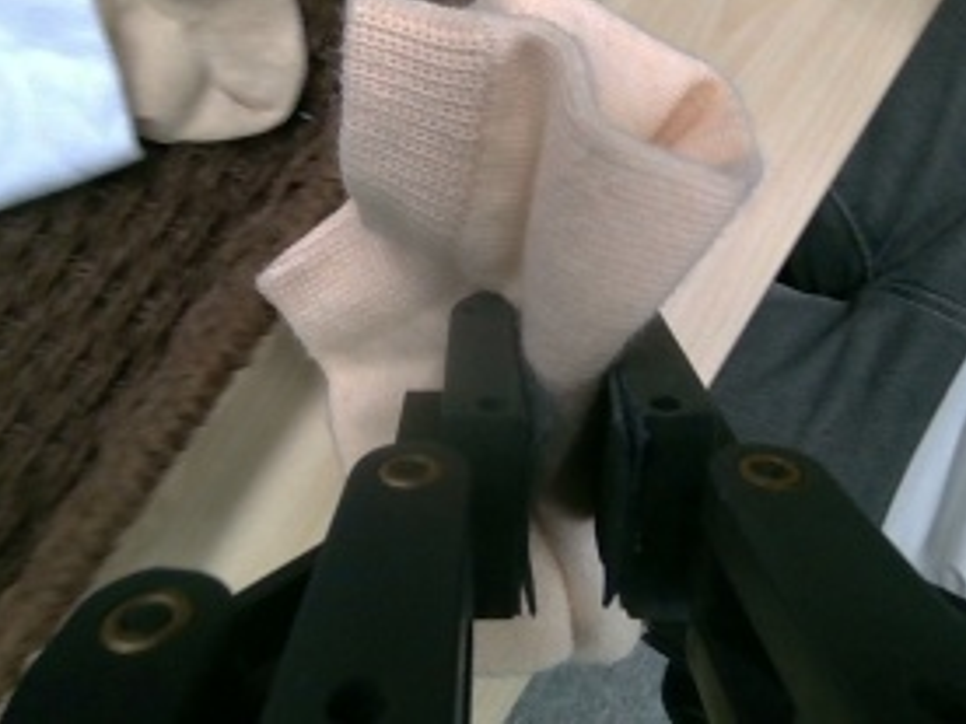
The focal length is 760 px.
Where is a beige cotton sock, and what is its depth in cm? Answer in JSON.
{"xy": [201, 12], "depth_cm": 23.0}
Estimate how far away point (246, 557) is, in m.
0.25
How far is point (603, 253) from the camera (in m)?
0.08
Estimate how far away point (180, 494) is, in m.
0.25
